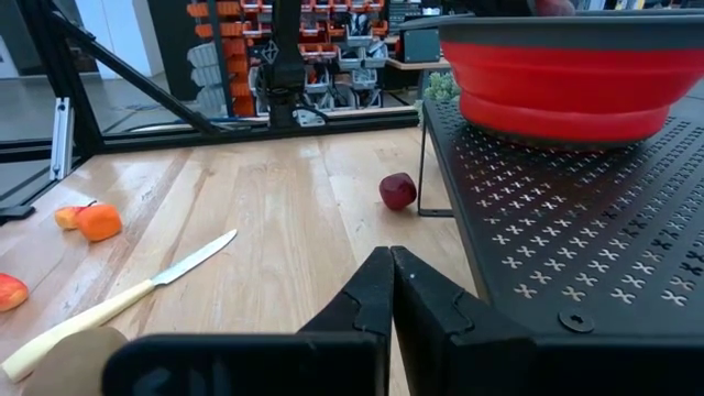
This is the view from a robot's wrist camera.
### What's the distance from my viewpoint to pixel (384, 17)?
89.7 inches.

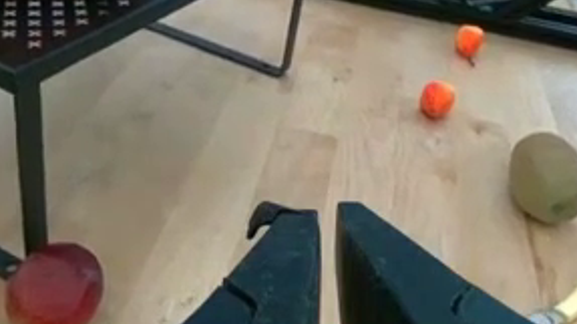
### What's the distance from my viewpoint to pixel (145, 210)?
16.3 inches.

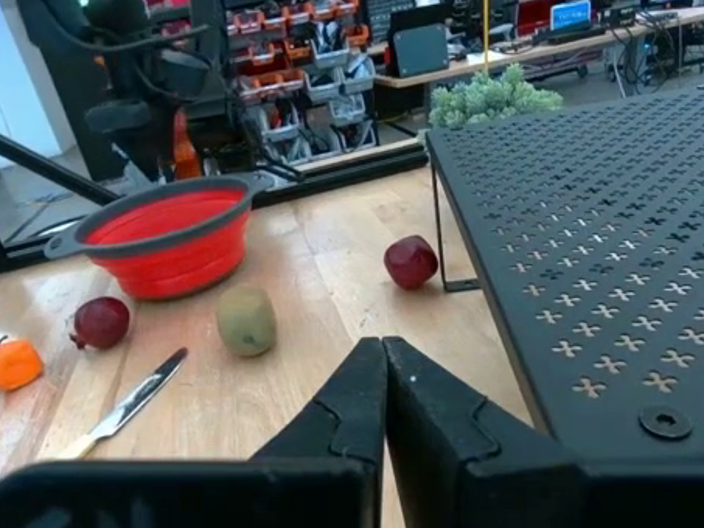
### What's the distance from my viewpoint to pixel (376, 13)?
92.3 inches.

